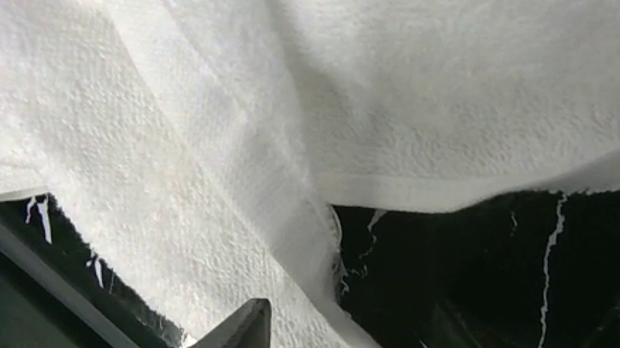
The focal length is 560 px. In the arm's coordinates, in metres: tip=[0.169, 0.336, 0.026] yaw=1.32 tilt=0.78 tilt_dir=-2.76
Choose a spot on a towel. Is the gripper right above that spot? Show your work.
Towel: pixel (207, 70)
Spot straight below the gripper: (377, 296)
Error right in the image ≈ -0.015 m
Error up in the image ≈ 0.063 m
Image right, in the arm's axes = (cos(yaw), sin(yaw)) = (cos(1.32), sin(1.32)) = (0.248, 0.969)
Image up, in the arm's axes = (-sin(yaw), cos(yaw)) = (-0.969, 0.248)
Move = error right × image right + error up × image up = -0.015 × (0.248, 0.969) + 0.063 × (-0.969, 0.248) = (-0.065, 0.001) m
Target = tip + move = (0.169, 0.336) + (-0.065, 0.001) = (0.104, 0.337) m
Length of the move = √((-0.065)² + 0.001²) = 0.065 m
Lined up (within 0.02 m)? 0.065 ≥ 0.02, so no
